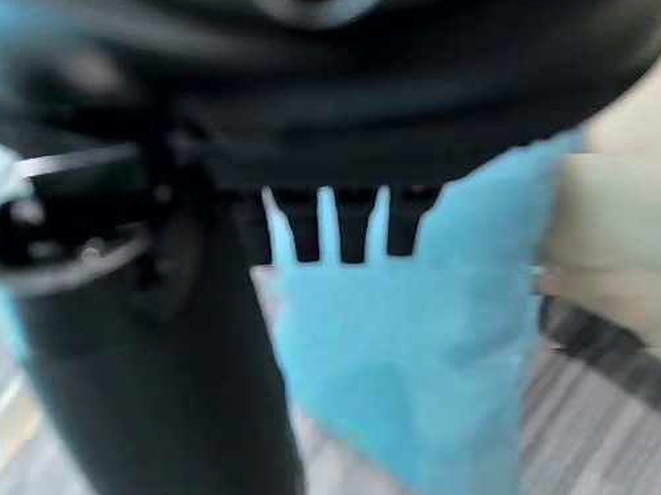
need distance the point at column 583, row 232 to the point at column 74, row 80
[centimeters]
34cm.
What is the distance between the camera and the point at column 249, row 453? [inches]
3in.
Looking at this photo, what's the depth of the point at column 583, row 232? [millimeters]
301mm.
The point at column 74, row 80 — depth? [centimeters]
5cm.
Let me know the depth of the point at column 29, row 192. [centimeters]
7cm.
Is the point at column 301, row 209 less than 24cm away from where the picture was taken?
Yes.
